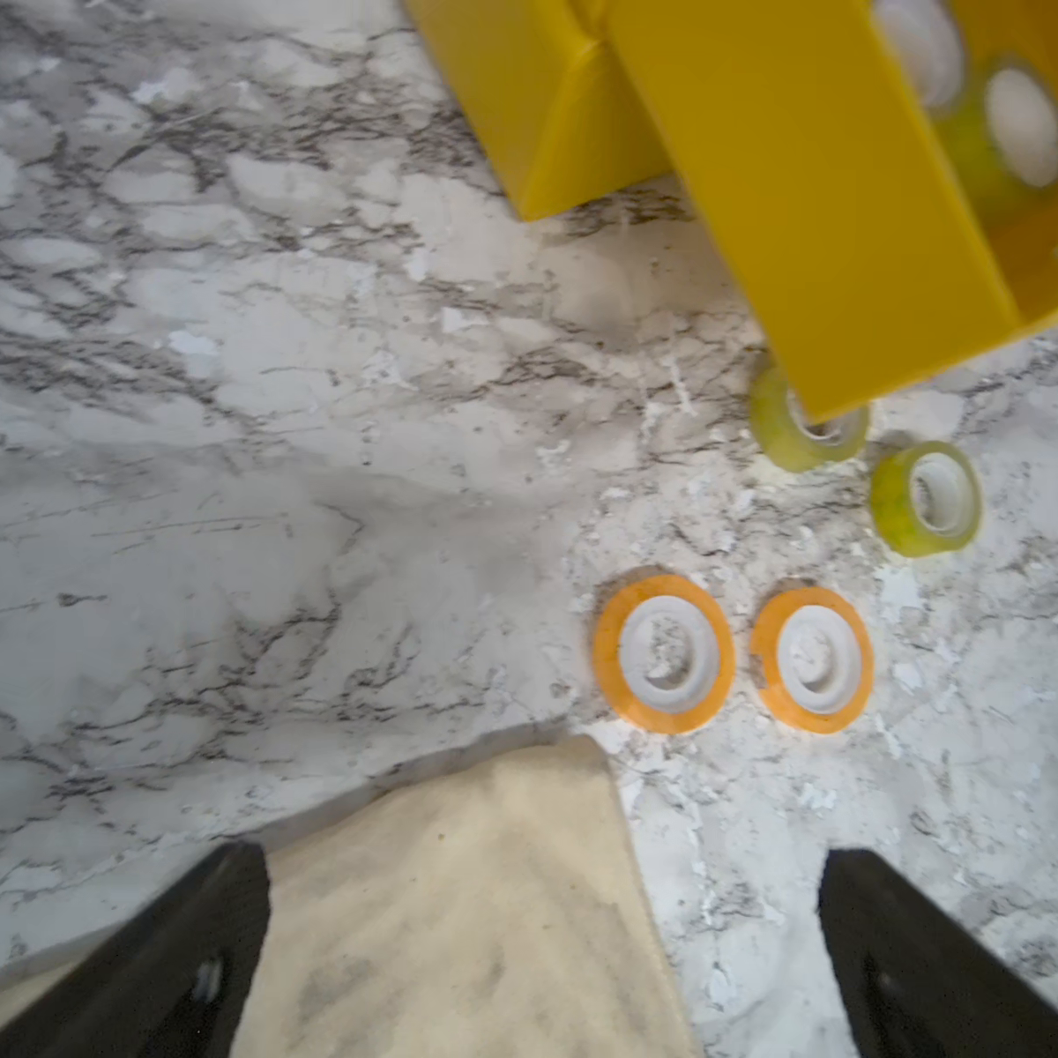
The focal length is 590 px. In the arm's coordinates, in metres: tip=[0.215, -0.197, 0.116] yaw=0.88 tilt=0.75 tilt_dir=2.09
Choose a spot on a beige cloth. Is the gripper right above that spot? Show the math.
Beige cloth: pixel (460, 916)
Going straight down, the gripper lands at: (445, 782)
Offset right in the image ≈ 0.006 m
Offset up in the image ≈ -0.038 m
Image right, in the arm's axes = (cos(yaw), sin(yaw)) = (cos(0.88), sin(0.88)) = (0.637, 0.771)
Image up, in the arm's axes = (-sin(yaw), cos(yaw)) = (-0.771, 0.637)
Move = offset right · image right + offset up · image up = 0.006 · (0.637, 0.771) + (-0.038) · (-0.771, 0.637) = (0.033, -0.020) m
Goal = tip + move = (0.215, -0.197) + (0.033, -0.020) = (0.248, -0.217) m
Length of the move = √(0.033² + (-0.020)²) = 0.039 m
Lined up (within 0.02 m)? 0.039 ≥ 0.02, so no
